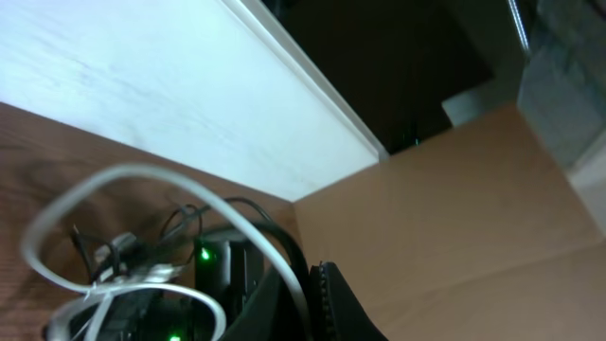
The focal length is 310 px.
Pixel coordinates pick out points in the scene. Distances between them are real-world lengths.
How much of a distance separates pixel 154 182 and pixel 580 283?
97.3 centimetres

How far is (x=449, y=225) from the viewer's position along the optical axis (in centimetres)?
86.1

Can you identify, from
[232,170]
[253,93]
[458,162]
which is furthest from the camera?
[458,162]

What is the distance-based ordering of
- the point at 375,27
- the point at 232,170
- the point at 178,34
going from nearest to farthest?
1. the point at 178,34
2. the point at 375,27
3. the point at 232,170

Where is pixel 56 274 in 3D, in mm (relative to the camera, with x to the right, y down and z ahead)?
(-344, 143, 420)

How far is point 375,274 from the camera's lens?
0.93 metres

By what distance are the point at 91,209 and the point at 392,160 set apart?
80.4 cm

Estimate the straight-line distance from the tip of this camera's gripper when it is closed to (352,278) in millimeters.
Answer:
932

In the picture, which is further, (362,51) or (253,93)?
(362,51)

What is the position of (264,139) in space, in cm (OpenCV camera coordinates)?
(-9.7, -7.4, 73.0)

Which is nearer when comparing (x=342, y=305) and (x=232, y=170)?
(x=342, y=305)

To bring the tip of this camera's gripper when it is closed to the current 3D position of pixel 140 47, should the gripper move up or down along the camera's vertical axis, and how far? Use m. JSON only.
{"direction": "up", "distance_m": 0.209}

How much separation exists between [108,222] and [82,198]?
0.06 meters

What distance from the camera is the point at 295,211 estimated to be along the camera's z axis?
3.719ft

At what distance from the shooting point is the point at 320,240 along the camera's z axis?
41.59 inches

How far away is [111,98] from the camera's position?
0.50 m

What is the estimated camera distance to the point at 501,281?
2.534 feet

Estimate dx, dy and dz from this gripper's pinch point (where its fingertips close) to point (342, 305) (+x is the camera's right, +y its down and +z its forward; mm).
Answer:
(9, -4, -28)

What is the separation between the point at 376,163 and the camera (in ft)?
3.33

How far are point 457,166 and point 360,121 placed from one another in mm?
319

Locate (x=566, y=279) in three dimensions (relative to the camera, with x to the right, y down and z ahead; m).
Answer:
(0.609, 0.254, 0.710)

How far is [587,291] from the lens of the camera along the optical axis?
2.259 feet

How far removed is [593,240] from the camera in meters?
0.70

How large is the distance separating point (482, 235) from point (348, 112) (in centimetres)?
48.7

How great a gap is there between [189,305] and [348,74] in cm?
67.9

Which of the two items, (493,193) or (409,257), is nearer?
(493,193)

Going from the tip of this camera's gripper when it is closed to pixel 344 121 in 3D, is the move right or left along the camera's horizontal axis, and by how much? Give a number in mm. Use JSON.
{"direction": "right", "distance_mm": 96}
